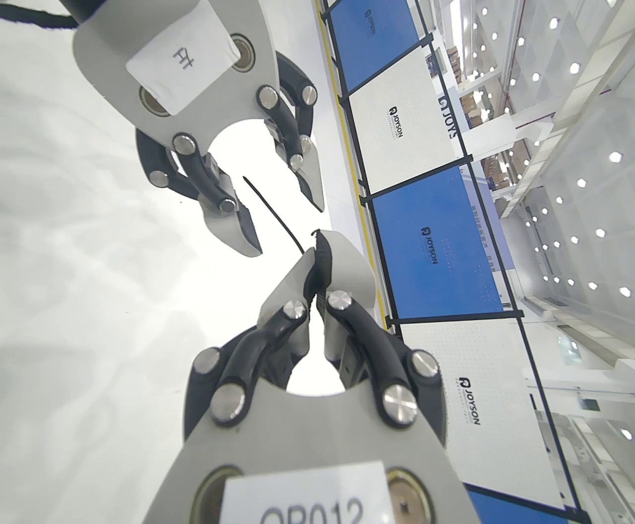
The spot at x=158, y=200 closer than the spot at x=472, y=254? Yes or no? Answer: yes
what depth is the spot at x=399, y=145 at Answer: 2.50 m from the camera.
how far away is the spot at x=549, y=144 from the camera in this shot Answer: It's about 4.88 m away.
